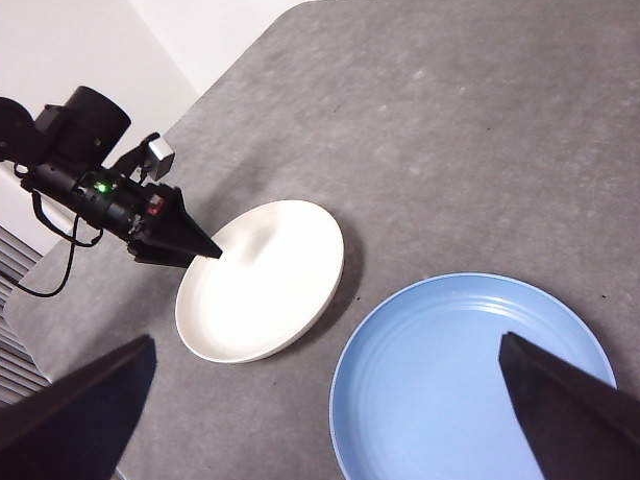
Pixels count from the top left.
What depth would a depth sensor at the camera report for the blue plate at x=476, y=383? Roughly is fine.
about 35 cm

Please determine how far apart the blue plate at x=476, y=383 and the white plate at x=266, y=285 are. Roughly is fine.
about 24 cm

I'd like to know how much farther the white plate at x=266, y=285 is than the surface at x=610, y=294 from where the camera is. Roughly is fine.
about 15 cm

